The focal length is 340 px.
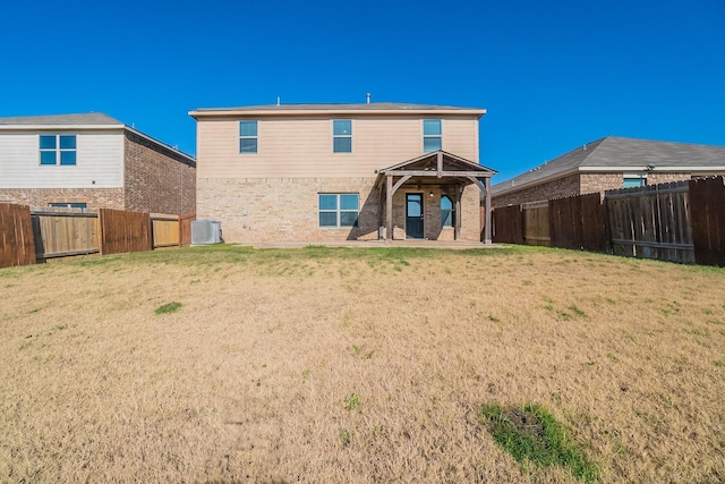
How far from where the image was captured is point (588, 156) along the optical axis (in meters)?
16.1

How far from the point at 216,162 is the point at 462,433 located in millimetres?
16123

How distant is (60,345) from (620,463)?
469 cm

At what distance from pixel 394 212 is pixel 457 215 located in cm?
291

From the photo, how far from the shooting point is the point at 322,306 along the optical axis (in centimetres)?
460

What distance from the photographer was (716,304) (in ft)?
14.2

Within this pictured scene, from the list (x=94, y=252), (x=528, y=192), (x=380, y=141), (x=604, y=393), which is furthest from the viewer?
(x=528, y=192)

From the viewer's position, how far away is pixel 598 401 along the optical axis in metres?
2.30

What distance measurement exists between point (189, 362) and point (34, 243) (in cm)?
916

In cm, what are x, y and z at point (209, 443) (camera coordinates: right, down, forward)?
(-89, 116, 197)

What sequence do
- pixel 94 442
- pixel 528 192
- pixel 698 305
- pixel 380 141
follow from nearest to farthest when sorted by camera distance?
1. pixel 94 442
2. pixel 698 305
3. pixel 380 141
4. pixel 528 192

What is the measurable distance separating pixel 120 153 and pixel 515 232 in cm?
1885

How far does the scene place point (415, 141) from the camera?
15656mm

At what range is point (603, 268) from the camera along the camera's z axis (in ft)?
22.7

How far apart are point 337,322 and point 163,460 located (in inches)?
90.6

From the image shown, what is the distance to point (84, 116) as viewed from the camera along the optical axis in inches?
687

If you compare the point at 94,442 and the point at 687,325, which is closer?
the point at 94,442

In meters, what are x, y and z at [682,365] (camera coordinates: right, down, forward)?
(2.62, 1.01, 2.78)

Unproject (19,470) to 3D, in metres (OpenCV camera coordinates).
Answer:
(-1.78, 1.19, 1.77)

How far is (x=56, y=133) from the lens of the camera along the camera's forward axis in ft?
52.9

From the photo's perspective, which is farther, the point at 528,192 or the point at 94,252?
the point at 528,192

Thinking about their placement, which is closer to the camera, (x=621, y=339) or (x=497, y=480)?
(x=497, y=480)

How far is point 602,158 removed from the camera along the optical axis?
15.9 m
